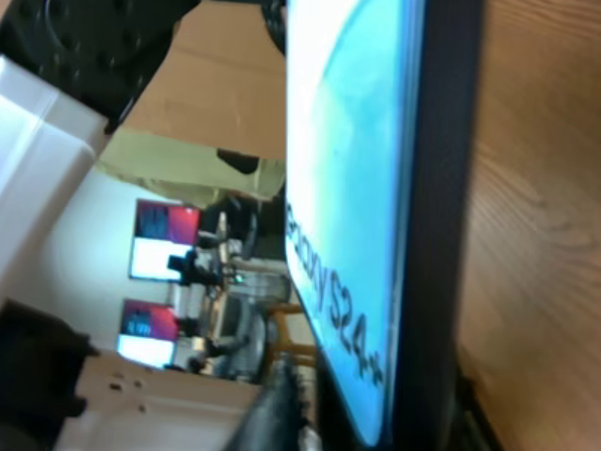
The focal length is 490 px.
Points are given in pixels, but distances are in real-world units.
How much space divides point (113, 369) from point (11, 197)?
0.151 meters

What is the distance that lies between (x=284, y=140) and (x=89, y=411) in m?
0.672

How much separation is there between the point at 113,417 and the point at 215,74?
0.670 m

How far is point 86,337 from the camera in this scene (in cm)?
36.1

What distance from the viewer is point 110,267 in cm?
427.0

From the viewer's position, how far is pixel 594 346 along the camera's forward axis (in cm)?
34.8

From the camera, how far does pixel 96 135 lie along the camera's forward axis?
23.7 cm

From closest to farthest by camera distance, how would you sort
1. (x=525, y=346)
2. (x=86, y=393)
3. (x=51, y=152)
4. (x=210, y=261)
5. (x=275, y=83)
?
(x=51, y=152) → (x=86, y=393) → (x=525, y=346) → (x=275, y=83) → (x=210, y=261)

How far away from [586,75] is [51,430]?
47.7cm

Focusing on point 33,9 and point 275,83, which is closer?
point 33,9

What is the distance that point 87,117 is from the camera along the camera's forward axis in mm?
231

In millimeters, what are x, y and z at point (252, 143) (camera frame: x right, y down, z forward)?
(-88, -156, 927)

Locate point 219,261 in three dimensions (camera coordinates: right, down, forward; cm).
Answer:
(-50.7, 22.8, 316.7)

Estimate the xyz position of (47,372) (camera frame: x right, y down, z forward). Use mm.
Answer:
(-158, 92, 320)

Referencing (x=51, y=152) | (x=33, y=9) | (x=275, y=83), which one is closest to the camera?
(x=33, y=9)

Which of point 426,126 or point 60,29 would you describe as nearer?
point 426,126

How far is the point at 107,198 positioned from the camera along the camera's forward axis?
412.9 cm

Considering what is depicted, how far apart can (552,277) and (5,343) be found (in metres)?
0.404

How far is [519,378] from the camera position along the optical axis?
418 millimetres

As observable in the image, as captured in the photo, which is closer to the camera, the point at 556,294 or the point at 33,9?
the point at 33,9

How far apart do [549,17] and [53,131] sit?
1.475 ft

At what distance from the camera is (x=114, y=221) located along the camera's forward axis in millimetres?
4175

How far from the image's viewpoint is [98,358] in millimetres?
349
